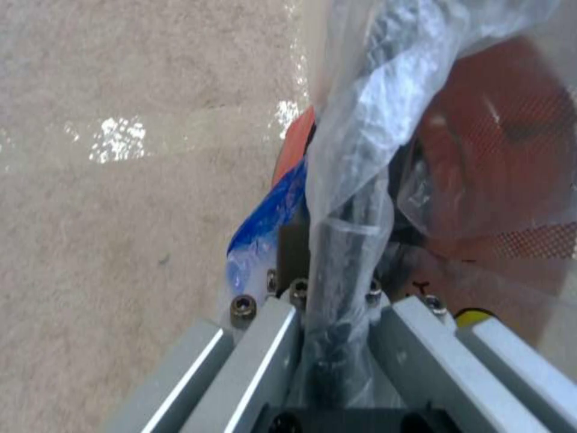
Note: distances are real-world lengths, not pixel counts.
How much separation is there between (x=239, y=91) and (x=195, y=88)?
0.199 ft

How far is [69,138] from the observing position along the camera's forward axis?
0.356 metres

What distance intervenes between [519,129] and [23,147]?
1.569 ft

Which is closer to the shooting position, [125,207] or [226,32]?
[125,207]

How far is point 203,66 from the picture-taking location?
408mm

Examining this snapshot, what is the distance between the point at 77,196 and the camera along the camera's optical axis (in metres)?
0.358

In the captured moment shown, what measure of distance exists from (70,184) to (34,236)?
6.0 cm

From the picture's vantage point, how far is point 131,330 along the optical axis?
0.371 m

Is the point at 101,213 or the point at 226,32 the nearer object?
the point at 101,213

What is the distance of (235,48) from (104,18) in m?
0.169

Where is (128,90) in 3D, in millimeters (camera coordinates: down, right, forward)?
(-120, -210, 378)

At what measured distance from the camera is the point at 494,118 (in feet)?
0.535

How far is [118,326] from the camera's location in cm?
36.7

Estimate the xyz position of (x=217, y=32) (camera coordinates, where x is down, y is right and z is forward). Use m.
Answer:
(-0.193, -0.104, 0.415)

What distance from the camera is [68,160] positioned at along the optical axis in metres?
0.356

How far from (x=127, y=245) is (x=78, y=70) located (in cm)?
17.5

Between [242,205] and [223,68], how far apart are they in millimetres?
148

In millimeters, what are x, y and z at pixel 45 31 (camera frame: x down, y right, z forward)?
(-166, -298, 353)

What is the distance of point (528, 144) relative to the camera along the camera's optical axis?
6.15 inches

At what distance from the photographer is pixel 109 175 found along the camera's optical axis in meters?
0.369
